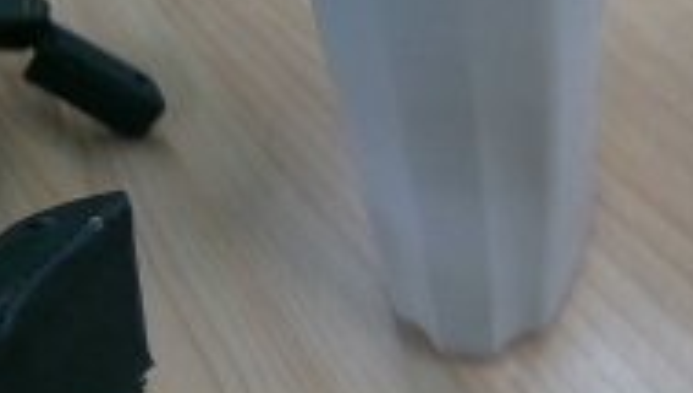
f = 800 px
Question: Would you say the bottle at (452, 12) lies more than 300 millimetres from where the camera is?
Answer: No.

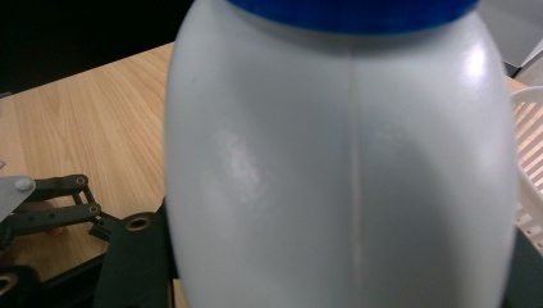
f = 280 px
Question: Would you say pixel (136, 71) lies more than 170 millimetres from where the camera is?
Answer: Yes.

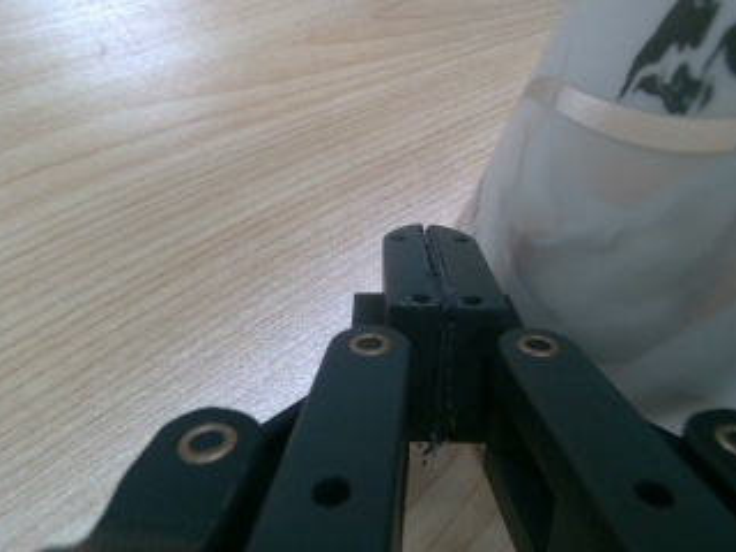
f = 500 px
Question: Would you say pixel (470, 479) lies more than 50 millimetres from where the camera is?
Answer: Yes.

